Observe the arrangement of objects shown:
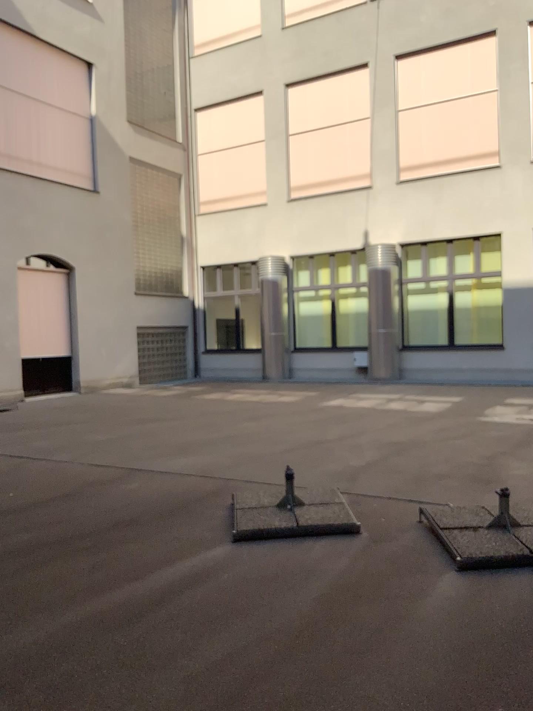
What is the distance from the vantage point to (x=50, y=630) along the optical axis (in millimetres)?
2939

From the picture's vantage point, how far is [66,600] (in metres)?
3.26

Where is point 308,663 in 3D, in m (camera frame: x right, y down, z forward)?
(0.17, 1.32, 2.56)

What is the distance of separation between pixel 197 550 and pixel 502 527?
1931 mm

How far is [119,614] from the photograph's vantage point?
3.07 metres

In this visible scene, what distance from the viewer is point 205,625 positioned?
292 cm

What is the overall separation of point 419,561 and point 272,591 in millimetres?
931

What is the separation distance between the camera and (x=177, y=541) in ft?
13.3

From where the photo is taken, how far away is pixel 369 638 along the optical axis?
273cm

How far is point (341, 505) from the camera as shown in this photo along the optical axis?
4.47 meters

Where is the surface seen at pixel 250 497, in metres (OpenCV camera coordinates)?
(-0.14, 1.17, 4.88)

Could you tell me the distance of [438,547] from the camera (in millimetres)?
3727

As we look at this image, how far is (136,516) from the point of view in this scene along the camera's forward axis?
455 centimetres

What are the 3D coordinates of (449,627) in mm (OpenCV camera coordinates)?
(850, 1279, 2797)
